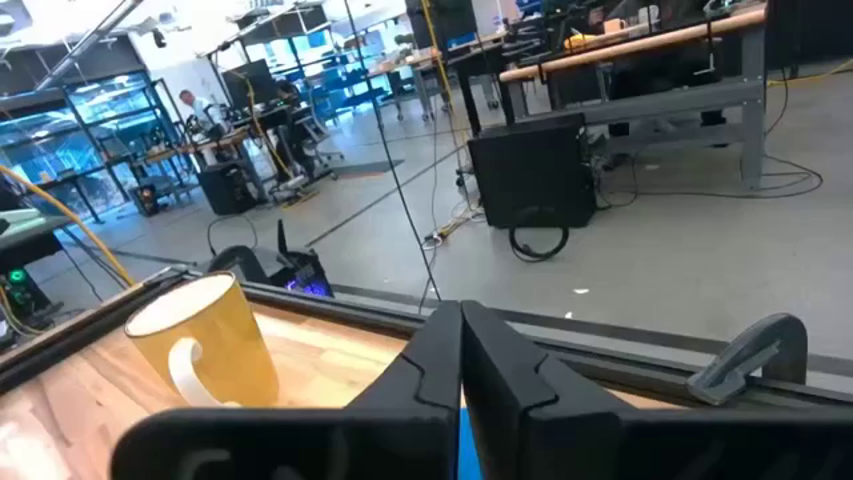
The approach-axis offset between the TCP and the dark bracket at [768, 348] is 14 centimeters.
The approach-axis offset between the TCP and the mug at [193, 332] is 20 centimeters.
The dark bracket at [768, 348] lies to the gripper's right.
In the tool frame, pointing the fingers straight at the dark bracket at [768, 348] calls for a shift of 21 centimeters to the right and 10 centimeters down.
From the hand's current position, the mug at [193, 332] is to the left.
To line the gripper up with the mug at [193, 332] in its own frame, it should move 19 centimeters to the left and 13 centimeters down.
